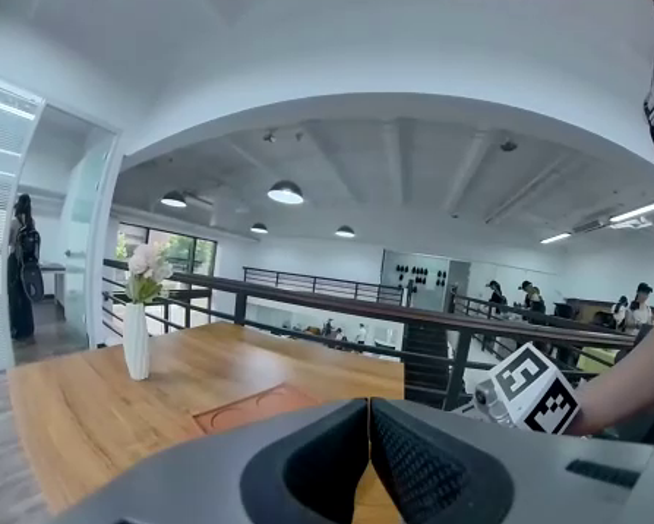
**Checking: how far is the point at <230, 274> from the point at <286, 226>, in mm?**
2554

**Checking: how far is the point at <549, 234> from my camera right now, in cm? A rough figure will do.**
451

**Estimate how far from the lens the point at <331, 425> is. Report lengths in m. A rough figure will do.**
0.07

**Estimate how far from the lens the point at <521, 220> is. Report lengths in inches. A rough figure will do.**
180

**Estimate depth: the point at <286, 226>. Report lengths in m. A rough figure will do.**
7.02

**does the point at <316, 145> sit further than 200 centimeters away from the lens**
yes

